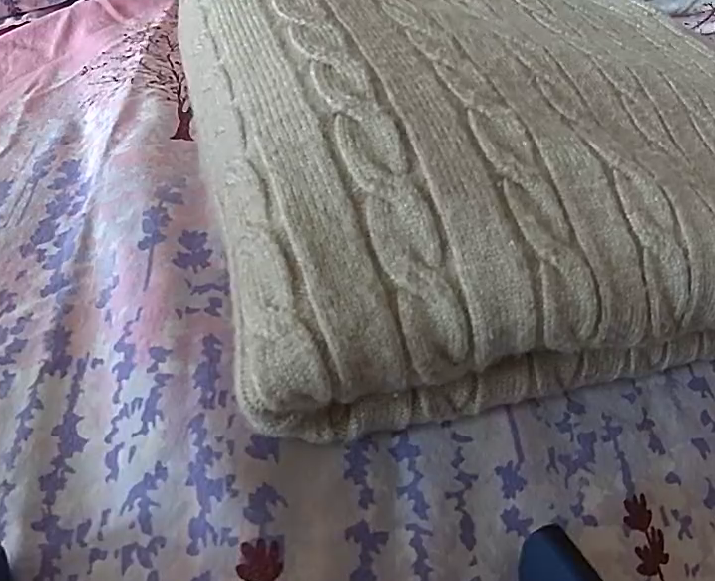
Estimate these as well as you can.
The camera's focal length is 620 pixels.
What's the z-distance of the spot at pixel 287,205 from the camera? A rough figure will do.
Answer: 114 mm.
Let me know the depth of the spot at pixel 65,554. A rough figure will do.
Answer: 101 mm.
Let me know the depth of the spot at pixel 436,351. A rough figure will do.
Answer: 110 mm.
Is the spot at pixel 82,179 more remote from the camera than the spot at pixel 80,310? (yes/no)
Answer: Yes.
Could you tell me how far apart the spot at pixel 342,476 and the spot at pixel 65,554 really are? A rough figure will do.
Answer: 58 mm.
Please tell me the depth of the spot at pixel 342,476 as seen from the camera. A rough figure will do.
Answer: 118 mm.
